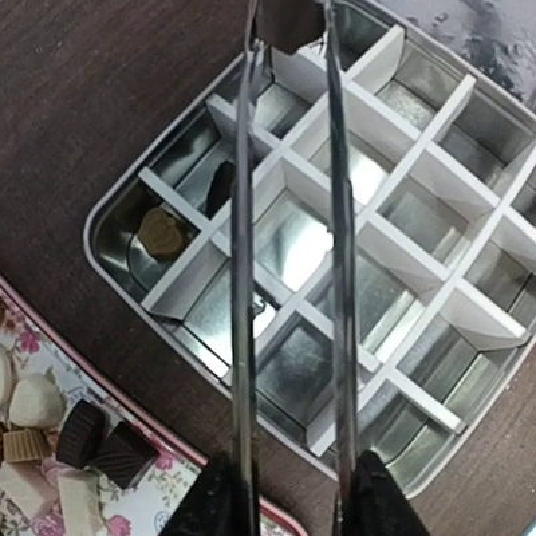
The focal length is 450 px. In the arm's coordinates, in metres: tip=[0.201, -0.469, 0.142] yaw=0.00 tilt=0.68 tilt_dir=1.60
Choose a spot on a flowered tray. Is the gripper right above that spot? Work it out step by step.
Flowered tray: at (130, 519)
Spot straight below the gripper: (300, 407)
Gap right in the picture ≈ -0.090 m
Gap up in the picture ≈ -0.068 m
Picture right, in the arm's axes = (cos(yaw), sin(yaw)) = (cos(0.00), sin(0.00)) = (1.000, 0.000)
Picture up, in the arm's axes = (-sin(yaw), cos(yaw)) = (0.000, 1.000)
Move = gap right * picture right + gap up * picture up = -0.090 * (1.000, 0.000) + (-0.068) * (0.000, 1.000) = (-0.090, -0.068) m
New position = tip + move = (0.201, -0.469) + (-0.090, -0.068) = (0.111, -0.537) m
Distance to move = sqrt((-0.090)^2 + (-0.068)^2) = 0.113 m
Lined up (within 0.02 m)? 0.113 >= 0.02, so no
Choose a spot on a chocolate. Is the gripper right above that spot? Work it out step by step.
Chocolate: at (123, 458)
Spot straight below the gripper: (300, 407)
Gap right in the picture ≈ -0.086 m
Gap up in the picture ≈ -0.028 m
Picture right, in the arm's axes = (cos(yaw), sin(yaw)) = (cos(0.00), sin(0.00)) = (1.000, 0.000)
Picture up, in the arm's axes = (-sin(yaw), cos(yaw)) = (0.000, 1.000)
Move = gap right * picture right + gap up * picture up = -0.086 * (1.000, 0.000) + (-0.028) * (0.000, 1.000) = (-0.086, -0.028) m
New position = tip + move = (0.201, -0.469) + (-0.086, -0.028) = (0.115, -0.497) m
Distance to move = sqrt((-0.086)^2 + (-0.028)^2) = 0.090 m
Lined up (within 0.02 m)? 0.090 >= 0.02, so no
